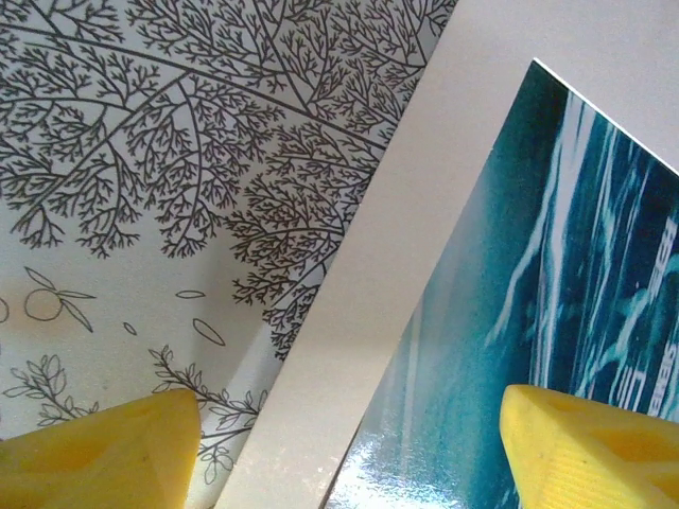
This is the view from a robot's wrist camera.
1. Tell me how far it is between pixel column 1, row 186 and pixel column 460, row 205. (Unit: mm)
100 millimeters
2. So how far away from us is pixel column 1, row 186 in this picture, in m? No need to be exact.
0.08 meters
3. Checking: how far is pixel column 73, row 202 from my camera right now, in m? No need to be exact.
0.08 meters
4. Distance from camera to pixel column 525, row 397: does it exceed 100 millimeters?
No
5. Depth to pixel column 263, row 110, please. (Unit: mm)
91 millimeters
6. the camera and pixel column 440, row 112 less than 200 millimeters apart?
Yes
